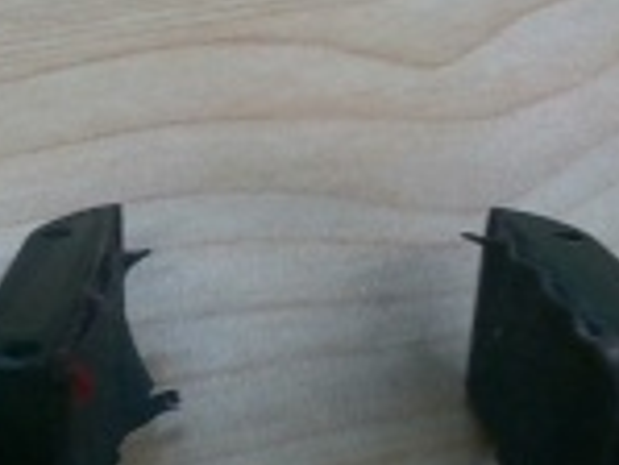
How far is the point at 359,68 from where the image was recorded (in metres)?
0.132

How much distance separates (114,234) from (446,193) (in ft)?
0.159

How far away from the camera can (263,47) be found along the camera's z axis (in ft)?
0.435

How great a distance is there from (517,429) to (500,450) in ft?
0.051

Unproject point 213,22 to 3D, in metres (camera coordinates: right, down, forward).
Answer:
(-0.015, -0.031, 0.134)

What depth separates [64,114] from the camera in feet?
0.406

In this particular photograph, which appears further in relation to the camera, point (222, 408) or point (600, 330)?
point (222, 408)

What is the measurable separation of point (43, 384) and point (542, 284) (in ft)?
0.146

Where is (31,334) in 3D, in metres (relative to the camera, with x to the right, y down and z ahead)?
(-0.023, 0.008, 0.071)

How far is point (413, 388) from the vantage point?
0.110 m

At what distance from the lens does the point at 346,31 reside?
0.136 m

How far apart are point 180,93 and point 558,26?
0.058m

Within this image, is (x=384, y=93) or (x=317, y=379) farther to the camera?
(x=384, y=93)

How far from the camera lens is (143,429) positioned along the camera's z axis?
0.341 ft

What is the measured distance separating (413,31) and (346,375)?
0.056 m

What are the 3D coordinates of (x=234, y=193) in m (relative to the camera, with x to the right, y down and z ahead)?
(-0.010, -0.005, 0.120)

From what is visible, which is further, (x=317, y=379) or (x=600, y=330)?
(x=317, y=379)

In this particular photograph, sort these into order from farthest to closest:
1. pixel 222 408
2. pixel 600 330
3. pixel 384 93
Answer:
pixel 384 93 → pixel 222 408 → pixel 600 330

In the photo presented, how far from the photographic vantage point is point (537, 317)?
0.274ft

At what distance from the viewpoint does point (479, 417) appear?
10.8cm

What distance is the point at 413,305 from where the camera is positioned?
0.378 feet

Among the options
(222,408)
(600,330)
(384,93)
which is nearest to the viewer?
(600,330)
